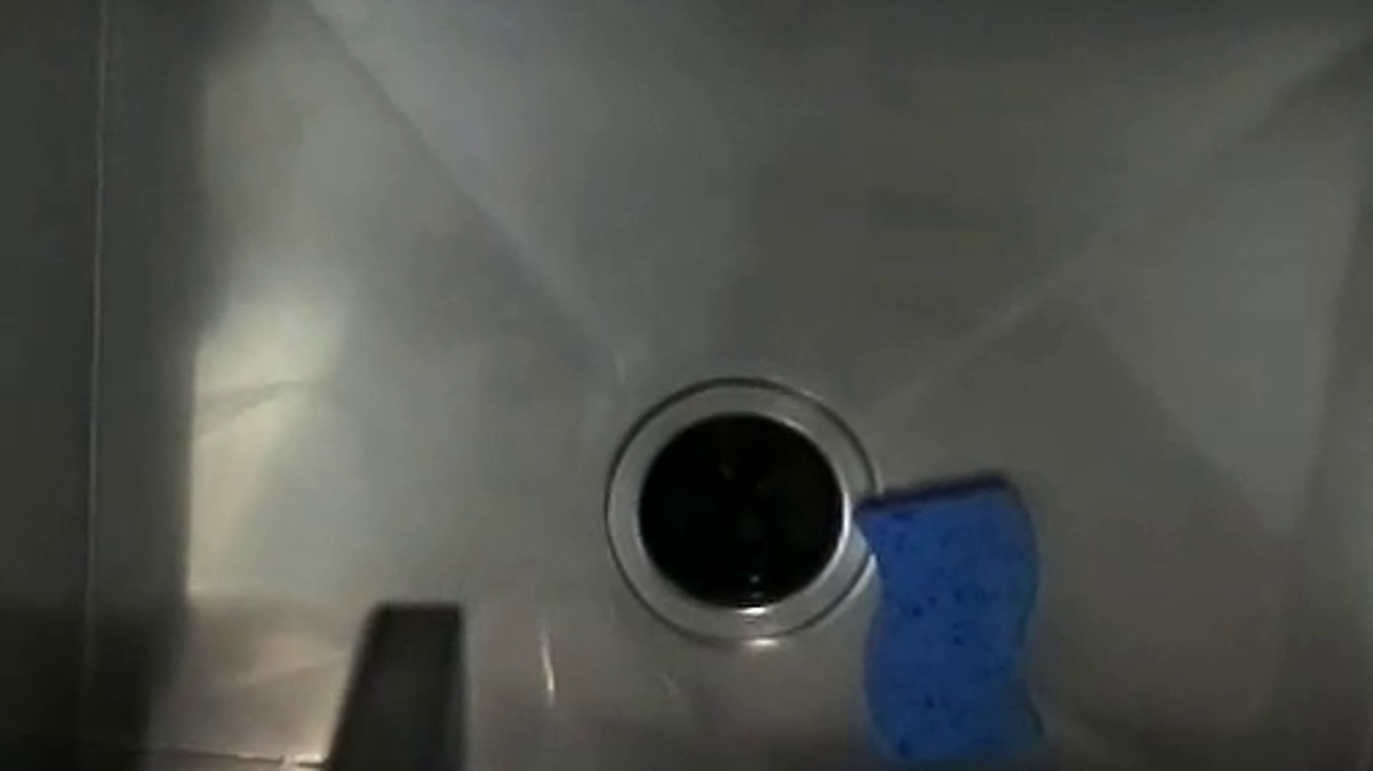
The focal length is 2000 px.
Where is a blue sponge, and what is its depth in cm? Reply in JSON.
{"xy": [952, 622], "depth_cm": 84.6}
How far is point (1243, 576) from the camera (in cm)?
84.7
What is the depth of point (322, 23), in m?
0.809
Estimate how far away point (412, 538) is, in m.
0.870
